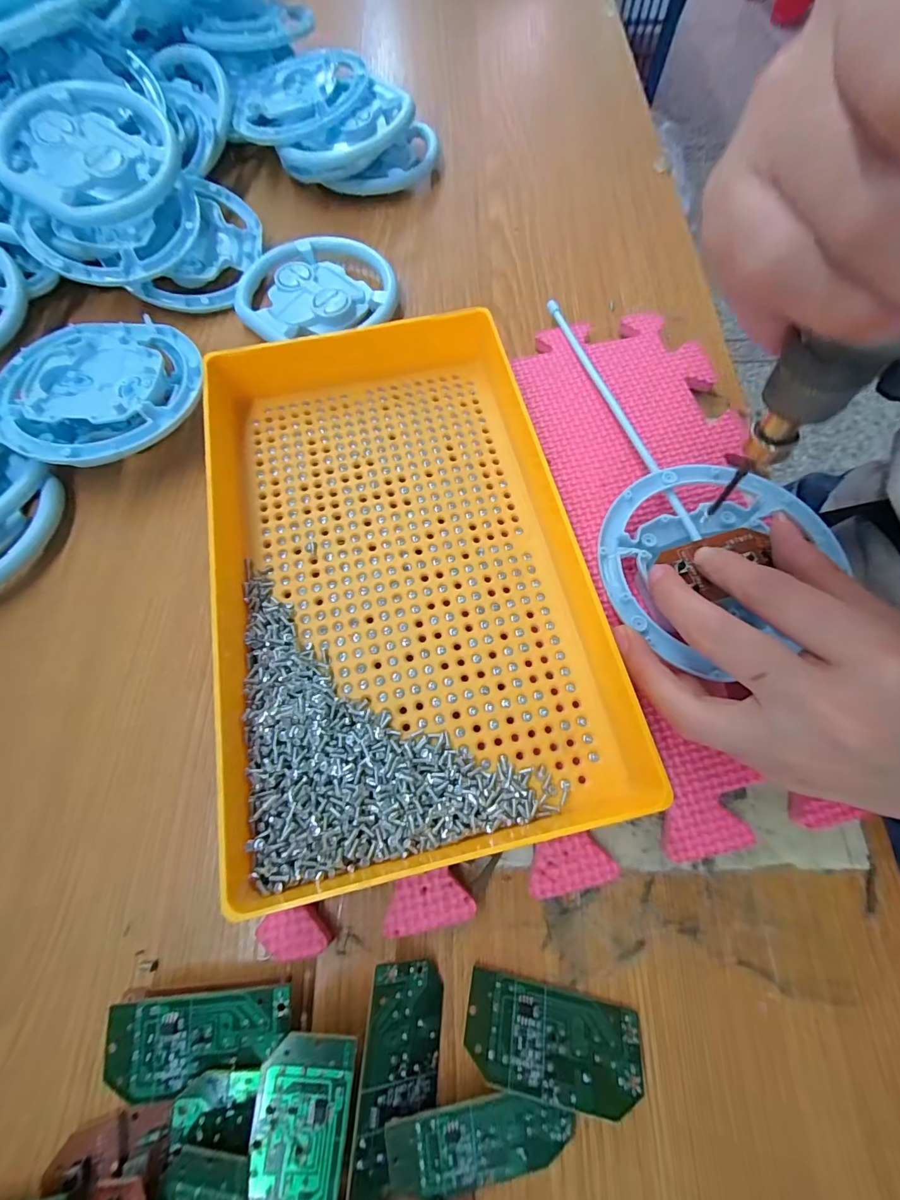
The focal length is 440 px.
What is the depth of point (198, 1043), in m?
0.147
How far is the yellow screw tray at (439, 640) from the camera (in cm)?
20.8
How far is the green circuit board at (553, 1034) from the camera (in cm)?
15.3
